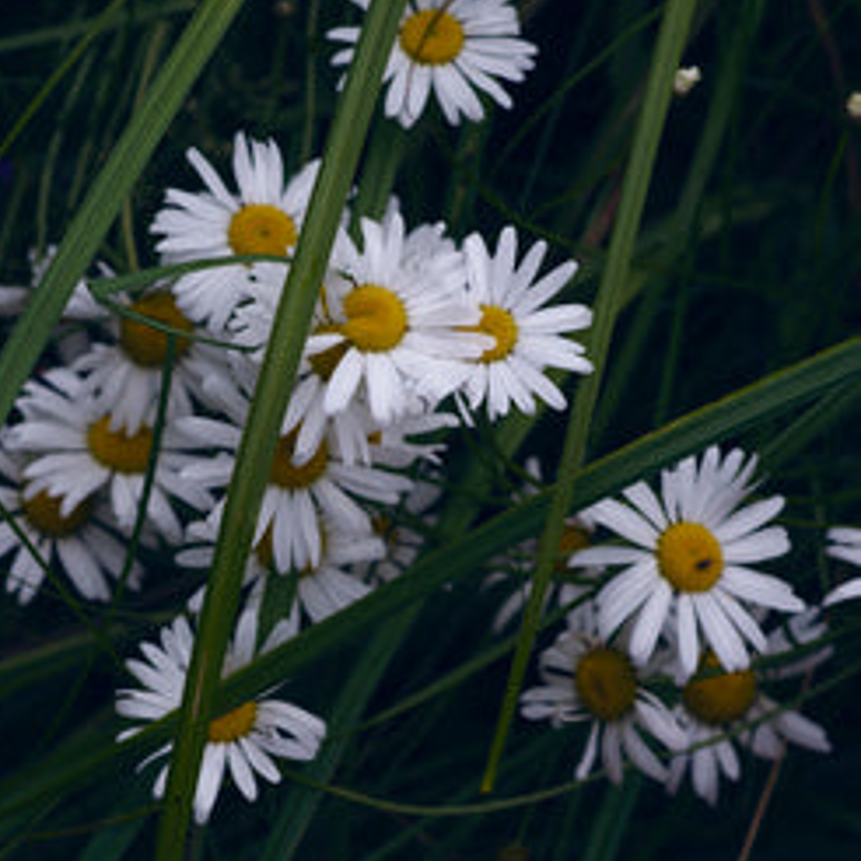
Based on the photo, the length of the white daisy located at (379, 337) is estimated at 43 millimetres.
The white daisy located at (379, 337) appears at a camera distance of 342 millimetres.
